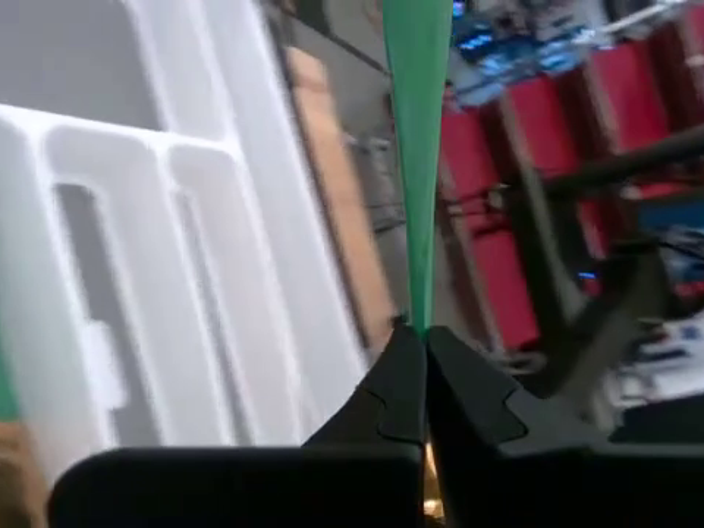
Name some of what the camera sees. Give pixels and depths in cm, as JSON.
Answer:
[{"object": "green handle", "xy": [415, 286], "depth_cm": 9.8}]

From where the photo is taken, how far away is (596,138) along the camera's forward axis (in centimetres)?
188.4

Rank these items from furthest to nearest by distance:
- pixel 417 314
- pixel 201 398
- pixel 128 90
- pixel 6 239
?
pixel 128 90
pixel 201 398
pixel 6 239
pixel 417 314

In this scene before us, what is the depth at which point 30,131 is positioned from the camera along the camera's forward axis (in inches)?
7.20

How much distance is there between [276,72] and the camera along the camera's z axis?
0.34 m

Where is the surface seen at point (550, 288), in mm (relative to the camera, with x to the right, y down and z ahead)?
(324, 39, 758)

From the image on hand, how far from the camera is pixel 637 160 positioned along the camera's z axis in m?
0.79

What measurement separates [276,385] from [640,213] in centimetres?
63.8

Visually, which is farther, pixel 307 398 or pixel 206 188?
pixel 307 398

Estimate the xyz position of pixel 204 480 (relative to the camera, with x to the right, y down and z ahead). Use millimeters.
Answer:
(-11, 16, 35)

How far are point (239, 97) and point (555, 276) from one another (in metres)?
0.60

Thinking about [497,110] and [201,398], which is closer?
[201,398]

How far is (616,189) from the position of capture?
2.659ft

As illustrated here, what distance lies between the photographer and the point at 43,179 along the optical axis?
18.5cm

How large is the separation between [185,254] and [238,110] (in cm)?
14.4

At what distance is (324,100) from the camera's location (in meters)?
0.50

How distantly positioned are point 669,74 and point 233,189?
206.8cm

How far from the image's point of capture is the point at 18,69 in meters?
0.23
